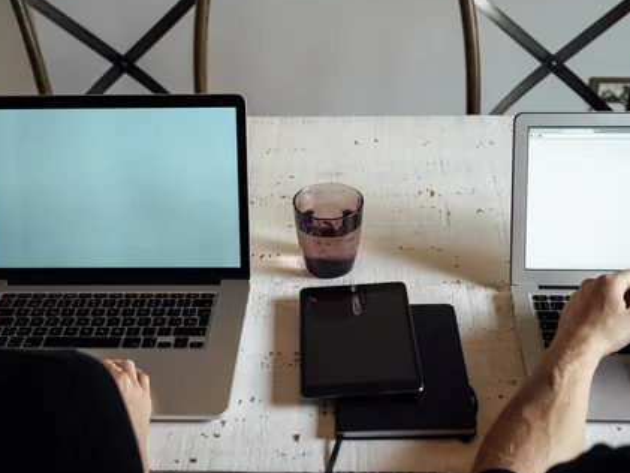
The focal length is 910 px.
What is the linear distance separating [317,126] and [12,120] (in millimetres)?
577

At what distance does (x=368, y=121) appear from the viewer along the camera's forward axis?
62.9 inches

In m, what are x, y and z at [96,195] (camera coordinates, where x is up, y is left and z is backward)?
(0.05, 0.28, -1.19)

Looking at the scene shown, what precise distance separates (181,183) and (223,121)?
98 millimetres

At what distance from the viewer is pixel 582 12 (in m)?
2.44

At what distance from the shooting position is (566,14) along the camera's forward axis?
2446 millimetres

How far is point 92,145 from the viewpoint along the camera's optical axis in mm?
1175

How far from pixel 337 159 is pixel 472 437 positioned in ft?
2.07

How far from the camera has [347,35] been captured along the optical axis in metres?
2.52

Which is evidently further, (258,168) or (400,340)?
(258,168)

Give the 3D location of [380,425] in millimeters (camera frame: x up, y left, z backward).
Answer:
(-205, -71, -989)

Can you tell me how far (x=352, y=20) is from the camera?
2.49 metres

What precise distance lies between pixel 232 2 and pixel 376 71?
441mm

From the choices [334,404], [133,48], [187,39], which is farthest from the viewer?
[187,39]

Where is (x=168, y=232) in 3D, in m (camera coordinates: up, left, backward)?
(0.00, 0.19, -1.19)

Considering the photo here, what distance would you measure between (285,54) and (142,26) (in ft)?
1.31

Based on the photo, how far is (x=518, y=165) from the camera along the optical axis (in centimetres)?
116

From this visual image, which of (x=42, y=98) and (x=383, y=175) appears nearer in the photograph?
(x=42, y=98)

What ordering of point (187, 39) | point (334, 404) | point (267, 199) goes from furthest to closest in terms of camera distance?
point (187, 39), point (267, 199), point (334, 404)

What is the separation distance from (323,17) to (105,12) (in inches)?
23.7

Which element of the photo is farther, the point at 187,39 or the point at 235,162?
the point at 187,39

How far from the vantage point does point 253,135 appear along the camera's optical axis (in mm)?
1582

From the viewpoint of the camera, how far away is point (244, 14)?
2.50 m
